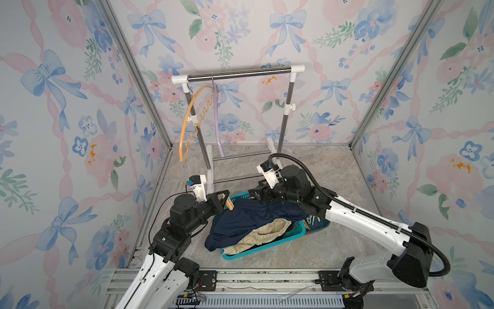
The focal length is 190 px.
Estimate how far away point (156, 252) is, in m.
0.49
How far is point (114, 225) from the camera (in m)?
0.77
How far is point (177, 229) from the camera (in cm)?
53.5
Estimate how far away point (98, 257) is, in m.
0.69
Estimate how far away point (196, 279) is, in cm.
68.6
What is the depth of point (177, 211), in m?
0.50
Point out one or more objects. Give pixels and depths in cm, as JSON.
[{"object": "silver aluminium corner post", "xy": [149, 99], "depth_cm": 98.9}]
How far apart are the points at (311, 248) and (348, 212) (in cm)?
42.6
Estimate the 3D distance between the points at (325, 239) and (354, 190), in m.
0.34
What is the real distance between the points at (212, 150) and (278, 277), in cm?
76.5
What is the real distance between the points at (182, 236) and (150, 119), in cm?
79.5
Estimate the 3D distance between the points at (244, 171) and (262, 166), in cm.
47.3
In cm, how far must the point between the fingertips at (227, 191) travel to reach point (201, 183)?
11.2
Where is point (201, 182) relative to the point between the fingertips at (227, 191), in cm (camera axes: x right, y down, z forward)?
-7.9, -4.1, -7.3
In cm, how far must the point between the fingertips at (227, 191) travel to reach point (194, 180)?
13.6
